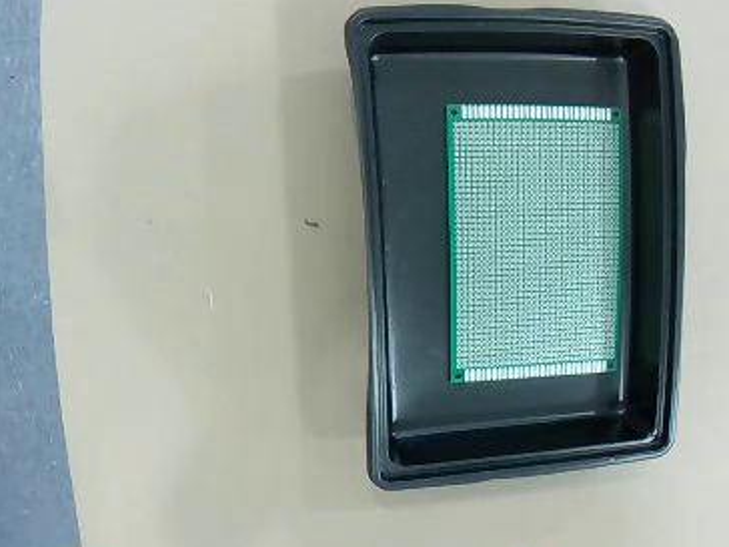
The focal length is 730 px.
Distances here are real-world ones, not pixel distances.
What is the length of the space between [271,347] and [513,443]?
114mm

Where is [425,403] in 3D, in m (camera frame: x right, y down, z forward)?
(0.027, 0.057, 0.313)

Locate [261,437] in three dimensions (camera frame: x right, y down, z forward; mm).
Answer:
(-45, 72, 309)

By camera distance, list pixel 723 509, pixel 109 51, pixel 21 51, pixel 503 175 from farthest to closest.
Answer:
pixel 21 51 > pixel 723 509 > pixel 503 175 > pixel 109 51

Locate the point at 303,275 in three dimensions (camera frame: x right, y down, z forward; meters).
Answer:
(-0.025, 0.001, 0.300)

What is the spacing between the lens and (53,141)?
279mm

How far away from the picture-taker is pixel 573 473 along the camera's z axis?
33.0cm

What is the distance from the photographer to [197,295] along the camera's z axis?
0.296 metres

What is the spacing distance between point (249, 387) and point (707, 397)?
226 mm

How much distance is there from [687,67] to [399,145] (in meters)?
0.144

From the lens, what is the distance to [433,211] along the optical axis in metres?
0.301

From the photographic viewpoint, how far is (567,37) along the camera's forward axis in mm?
277

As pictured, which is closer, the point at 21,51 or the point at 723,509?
the point at 723,509

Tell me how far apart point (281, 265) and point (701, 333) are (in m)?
0.204

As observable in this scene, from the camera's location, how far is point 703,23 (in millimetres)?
303

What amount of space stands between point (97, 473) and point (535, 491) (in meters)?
0.207

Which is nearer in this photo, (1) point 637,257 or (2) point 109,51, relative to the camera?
(2) point 109,51

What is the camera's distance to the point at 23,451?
3.797 ft

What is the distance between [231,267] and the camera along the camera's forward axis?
0.296 m

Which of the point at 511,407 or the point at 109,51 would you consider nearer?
the point at 109,51

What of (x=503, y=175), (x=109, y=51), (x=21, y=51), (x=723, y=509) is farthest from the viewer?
(x=21, y=51)

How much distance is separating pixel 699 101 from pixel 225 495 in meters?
0.287

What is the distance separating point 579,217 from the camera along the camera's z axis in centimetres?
30.9
